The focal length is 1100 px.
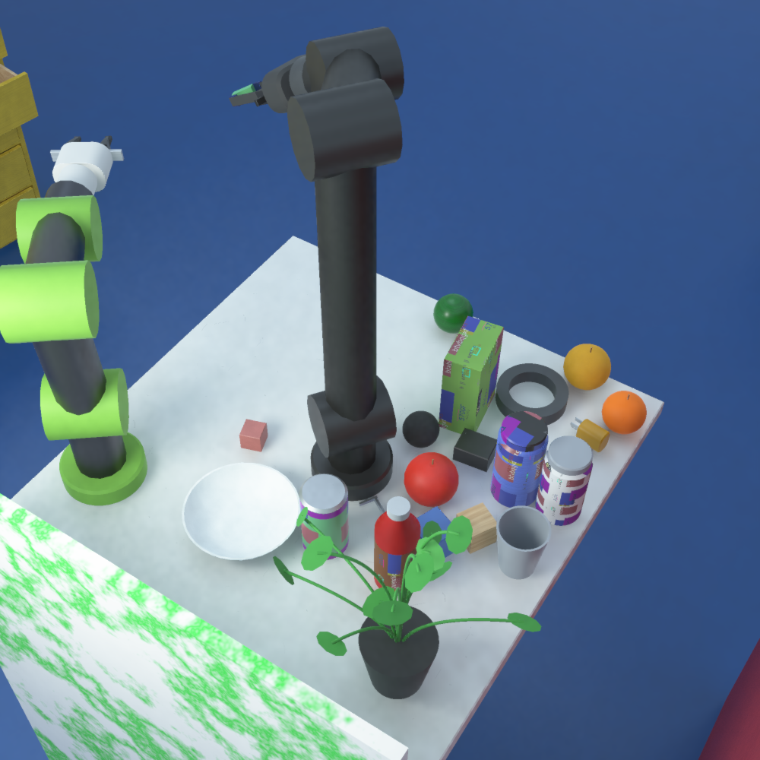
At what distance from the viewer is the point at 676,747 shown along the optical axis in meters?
2.137

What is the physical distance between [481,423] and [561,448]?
0.224 meters

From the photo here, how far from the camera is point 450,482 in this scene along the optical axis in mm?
1567

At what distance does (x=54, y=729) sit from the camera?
1.878 m

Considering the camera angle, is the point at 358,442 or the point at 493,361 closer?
the point at 358,442

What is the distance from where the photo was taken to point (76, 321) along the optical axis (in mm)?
1301

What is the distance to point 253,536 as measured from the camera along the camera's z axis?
5.140ft

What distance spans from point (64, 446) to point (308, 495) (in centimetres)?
131.5

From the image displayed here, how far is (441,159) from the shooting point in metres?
3.376

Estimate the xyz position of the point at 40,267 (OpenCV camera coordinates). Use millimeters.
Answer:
(-404, -133, 1307)

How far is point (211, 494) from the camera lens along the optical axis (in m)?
1.598

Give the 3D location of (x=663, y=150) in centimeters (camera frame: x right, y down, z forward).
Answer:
(88.5, -71.4, 342.1)

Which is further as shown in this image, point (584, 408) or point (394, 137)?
point (584, 408)

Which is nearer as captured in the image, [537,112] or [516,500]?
[516,500]

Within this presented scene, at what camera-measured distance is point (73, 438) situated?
5.036ft

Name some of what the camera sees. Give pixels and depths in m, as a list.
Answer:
- plug [591,434]: 1.663 m
- cup [521,536]: 1.542 m

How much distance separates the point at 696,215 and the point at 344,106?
2.267 metres

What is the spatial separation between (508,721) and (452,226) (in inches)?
59.11
